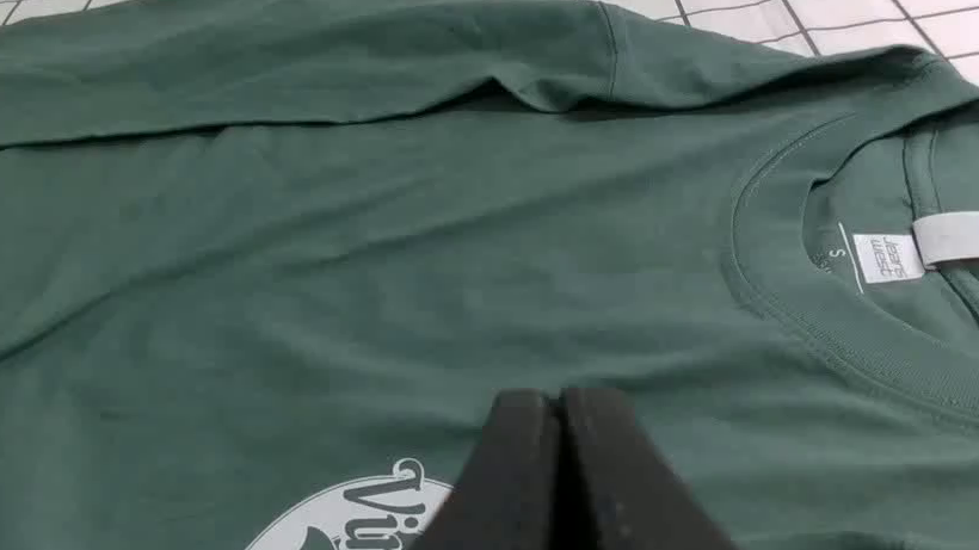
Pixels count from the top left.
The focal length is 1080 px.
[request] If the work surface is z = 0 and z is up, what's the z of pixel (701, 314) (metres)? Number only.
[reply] 0.000
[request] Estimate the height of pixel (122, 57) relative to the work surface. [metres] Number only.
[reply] 0.015
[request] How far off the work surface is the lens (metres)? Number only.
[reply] 0.232
